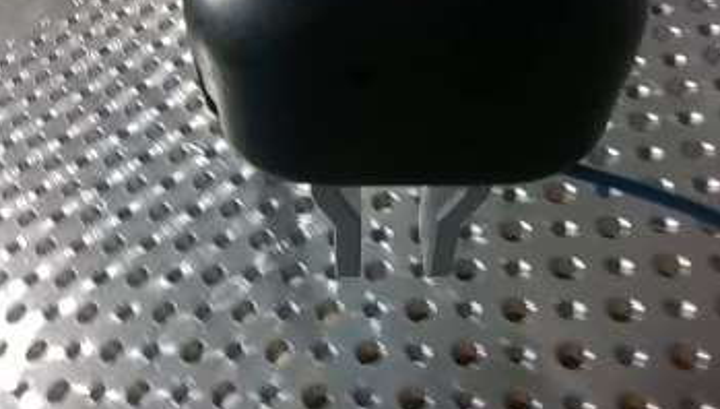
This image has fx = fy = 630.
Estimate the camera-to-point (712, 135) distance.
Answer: It's 8.2 inches away.
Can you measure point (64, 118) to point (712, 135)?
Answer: Close to 10.0 inches.
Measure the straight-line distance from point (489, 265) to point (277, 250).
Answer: About 2.8 inches apart.
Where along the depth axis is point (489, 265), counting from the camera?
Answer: About 7.6 inches.
